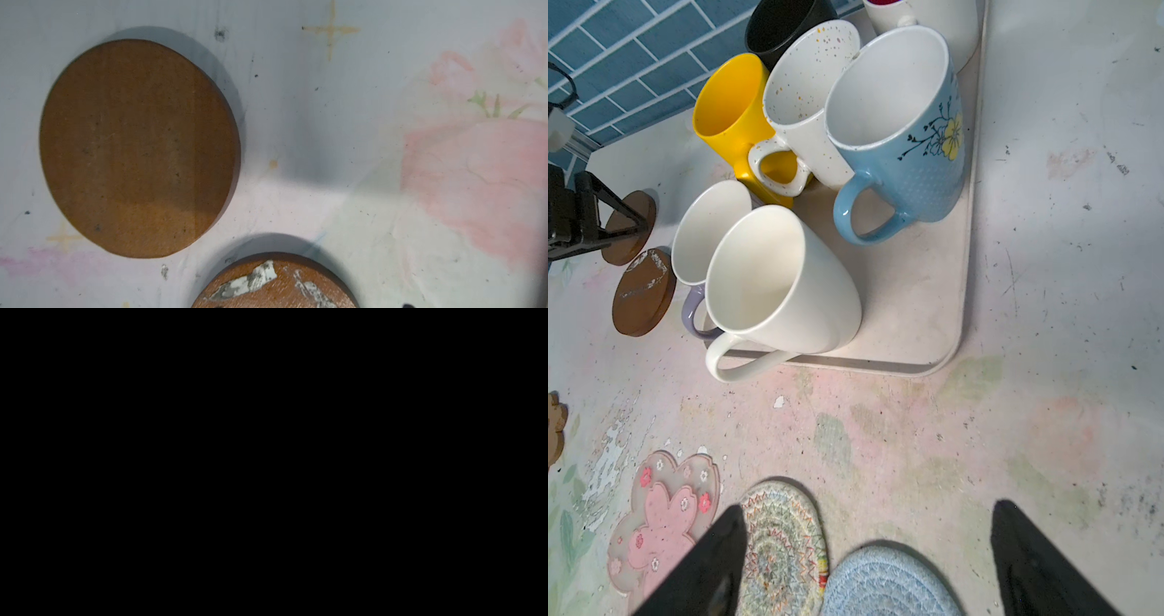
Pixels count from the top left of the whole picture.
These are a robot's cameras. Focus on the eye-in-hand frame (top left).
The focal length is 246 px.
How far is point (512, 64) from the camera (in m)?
0.130
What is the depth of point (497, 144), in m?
0.134
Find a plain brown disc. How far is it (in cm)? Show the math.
Pixel: (140, 150)
Edges: (62, 72), (213, 223)
Size in the image = √((213 − 62)² + (223 − 72)²) = 214 px
Real size ≈ 11.2 cm
Distance = focal length × real size / size in the image = 246 × 11.2 / 214 = 12.9 cm
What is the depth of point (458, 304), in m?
0.143
